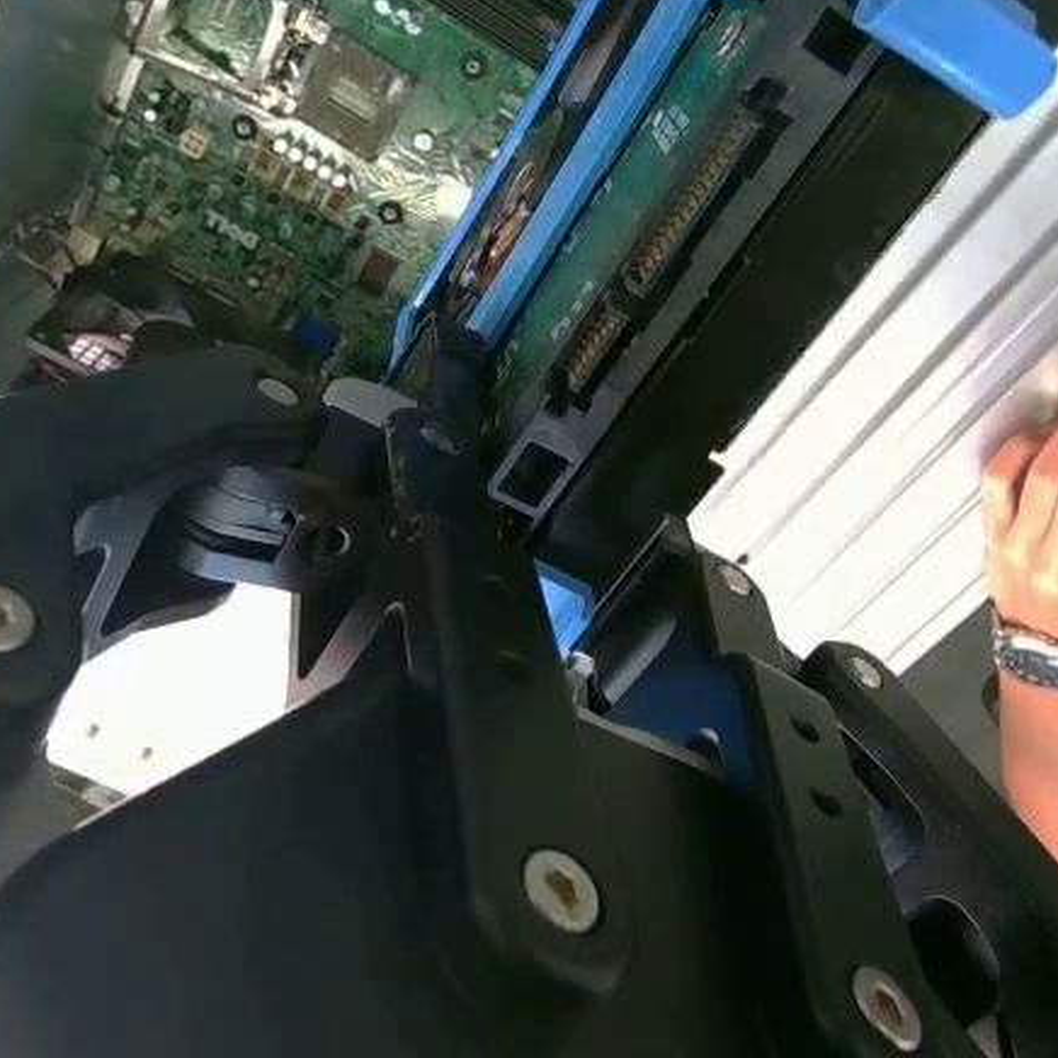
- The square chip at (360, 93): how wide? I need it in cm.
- 4.2 centimeters, roughly.
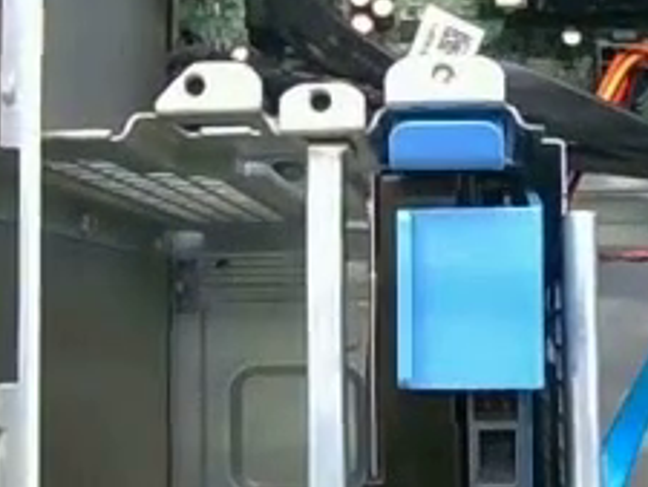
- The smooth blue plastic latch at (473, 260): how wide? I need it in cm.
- 2.1 centimeters, roughly.
